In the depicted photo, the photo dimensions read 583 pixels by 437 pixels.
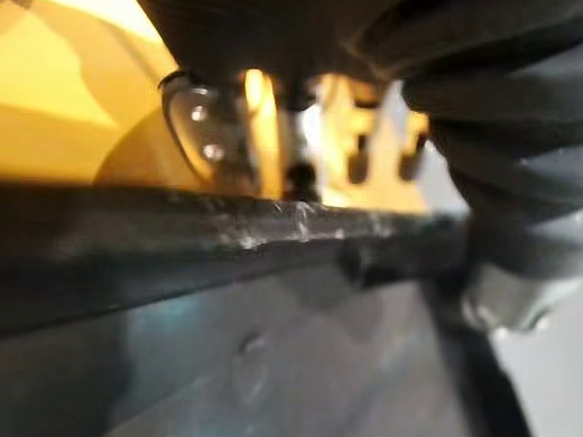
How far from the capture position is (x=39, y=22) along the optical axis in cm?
11.1

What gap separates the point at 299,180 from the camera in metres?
0.12

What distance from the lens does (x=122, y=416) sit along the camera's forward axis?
0.237 ft

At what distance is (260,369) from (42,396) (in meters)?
0.05

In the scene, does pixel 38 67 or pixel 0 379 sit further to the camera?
pixel 38 67

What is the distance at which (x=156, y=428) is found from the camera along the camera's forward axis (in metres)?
0.08

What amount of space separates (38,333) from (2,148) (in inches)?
2.07

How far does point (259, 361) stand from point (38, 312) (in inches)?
2.17

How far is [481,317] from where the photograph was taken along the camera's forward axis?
0.09m

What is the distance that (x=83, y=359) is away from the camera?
2.77 inches

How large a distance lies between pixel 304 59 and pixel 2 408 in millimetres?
90

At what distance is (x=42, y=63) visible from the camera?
107 millimetres

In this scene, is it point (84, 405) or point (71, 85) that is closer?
point (84, 405)

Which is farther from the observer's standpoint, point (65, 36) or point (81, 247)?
point (65, 36)

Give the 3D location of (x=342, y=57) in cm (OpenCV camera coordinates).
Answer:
(1.2, -3.6, 7.9)

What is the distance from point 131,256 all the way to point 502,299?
8.6 cm

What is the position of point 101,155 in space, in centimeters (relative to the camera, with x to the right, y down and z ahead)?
(-5.8, -1.9, 11.3)

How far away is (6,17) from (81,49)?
0.02 m

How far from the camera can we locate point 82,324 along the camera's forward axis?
0.07 m

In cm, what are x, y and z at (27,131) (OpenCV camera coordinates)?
(-6.9, -2.2, 9.8)

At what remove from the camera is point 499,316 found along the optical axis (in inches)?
3.36
